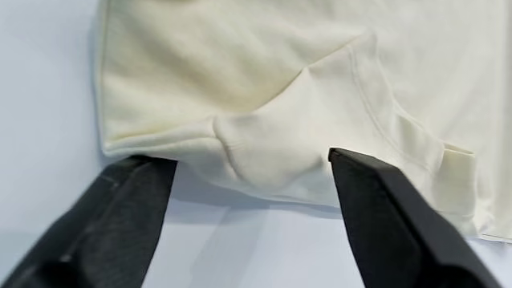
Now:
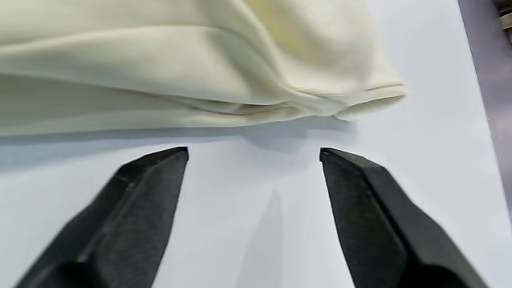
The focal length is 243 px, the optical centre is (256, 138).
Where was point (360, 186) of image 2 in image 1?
on the gripper
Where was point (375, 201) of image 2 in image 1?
on the gripper
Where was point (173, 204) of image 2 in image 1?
on the gripper
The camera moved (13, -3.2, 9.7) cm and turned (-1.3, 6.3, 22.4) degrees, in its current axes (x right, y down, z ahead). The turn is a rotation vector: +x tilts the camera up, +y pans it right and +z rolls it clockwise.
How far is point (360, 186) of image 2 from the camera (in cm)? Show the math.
In image 1: it moves with the camera, so can't triangulate
Depth by eye ~ 6.7 cm
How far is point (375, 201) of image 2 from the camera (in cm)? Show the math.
In image 1: it moves with the camera, so can't triangulate
Depth by eye ~ 6.1 cm
